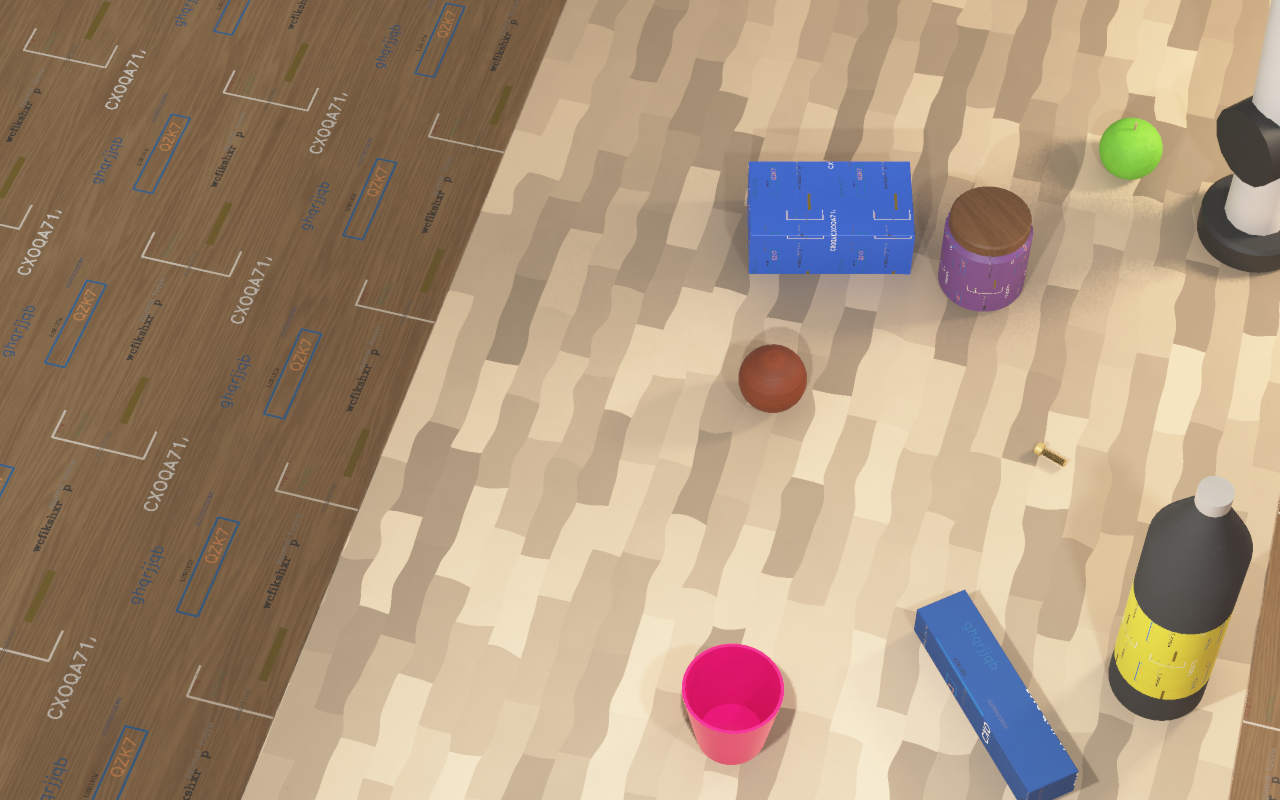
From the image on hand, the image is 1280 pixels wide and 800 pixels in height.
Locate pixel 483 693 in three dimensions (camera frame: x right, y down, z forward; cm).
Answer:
(-14.2, 26.6, 236.6)

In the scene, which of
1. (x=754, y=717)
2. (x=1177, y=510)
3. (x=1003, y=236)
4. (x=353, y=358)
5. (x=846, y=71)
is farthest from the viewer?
(x=353, y=358)

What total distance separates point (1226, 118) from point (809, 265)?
0.433 metres

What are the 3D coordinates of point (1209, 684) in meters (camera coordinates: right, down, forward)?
(0.517, 0.258, 2.367)

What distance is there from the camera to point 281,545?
3.242 metres

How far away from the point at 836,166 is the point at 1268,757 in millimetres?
950

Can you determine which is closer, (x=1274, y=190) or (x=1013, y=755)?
(x=1013, y=755)

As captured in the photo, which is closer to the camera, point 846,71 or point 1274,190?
point 1274,190

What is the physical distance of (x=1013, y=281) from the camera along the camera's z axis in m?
2.577

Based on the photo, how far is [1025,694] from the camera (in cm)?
231.8

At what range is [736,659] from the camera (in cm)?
230.9

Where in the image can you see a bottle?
(1180, 603)

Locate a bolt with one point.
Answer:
[1049,454]

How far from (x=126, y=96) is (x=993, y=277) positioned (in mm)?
1574

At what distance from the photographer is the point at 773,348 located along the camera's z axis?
250.8 centimetres

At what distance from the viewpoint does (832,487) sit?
2.492 metres

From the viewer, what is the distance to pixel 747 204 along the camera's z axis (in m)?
2.684

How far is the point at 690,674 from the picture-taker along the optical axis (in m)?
2.287

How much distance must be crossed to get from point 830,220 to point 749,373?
0.201 metres
